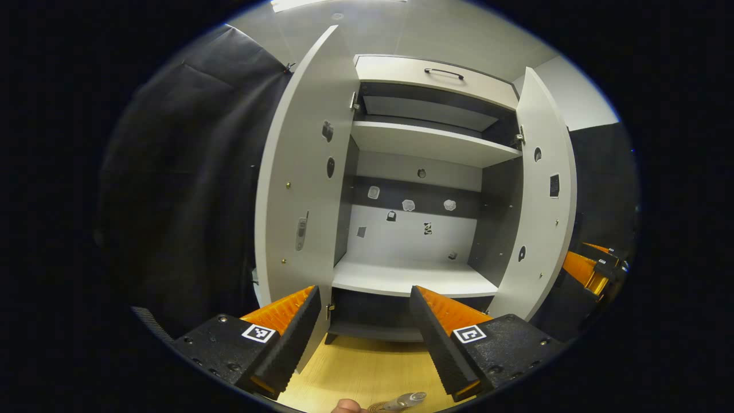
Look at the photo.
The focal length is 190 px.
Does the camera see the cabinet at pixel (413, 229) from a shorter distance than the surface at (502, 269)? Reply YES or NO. NO
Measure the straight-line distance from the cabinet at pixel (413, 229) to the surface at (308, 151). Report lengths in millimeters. 520 mm
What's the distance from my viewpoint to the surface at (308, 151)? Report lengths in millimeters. 213 mm
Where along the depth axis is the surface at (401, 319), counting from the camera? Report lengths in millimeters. 473 mm
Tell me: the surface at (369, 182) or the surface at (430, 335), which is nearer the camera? the surface at (430, 335)
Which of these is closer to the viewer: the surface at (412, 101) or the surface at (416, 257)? the surface at (412, 101)
